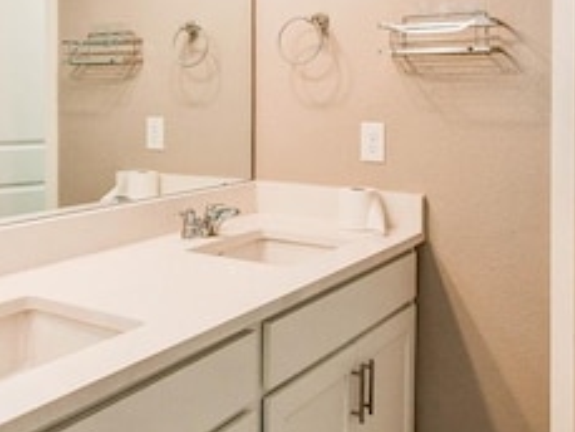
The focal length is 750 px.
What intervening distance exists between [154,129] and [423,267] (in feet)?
2.96

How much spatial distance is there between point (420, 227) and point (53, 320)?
3.89 ft

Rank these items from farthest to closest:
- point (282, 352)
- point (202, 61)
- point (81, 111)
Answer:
point (202, 61)
point (81, 111)
point (282, 352)

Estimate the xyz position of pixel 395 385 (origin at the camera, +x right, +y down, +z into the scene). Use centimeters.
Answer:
(29, 46, 224)

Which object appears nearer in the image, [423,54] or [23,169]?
[23,169]

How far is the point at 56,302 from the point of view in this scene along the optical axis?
4.89ft

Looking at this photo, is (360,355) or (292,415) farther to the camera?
(360,355)

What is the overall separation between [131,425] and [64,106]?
1000mm

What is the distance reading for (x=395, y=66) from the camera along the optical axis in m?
2.28

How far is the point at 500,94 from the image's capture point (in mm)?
2160

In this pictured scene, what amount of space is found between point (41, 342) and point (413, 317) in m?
1.19

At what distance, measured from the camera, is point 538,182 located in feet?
7.06

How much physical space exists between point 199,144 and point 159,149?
0.52 ft

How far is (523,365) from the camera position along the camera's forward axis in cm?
225

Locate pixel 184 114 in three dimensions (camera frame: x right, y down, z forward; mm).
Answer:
(-327, -324, 2319)

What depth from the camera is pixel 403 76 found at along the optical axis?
2273 mm

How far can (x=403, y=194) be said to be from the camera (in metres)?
2.33

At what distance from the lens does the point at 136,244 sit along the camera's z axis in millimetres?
2063

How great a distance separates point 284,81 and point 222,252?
0.65 m

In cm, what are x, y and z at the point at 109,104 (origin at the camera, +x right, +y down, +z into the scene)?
(-50, -32, 205)

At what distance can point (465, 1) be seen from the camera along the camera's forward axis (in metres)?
2.16

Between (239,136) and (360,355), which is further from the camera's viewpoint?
(239,136)

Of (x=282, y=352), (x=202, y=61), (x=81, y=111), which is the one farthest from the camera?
(x=202, y=61)
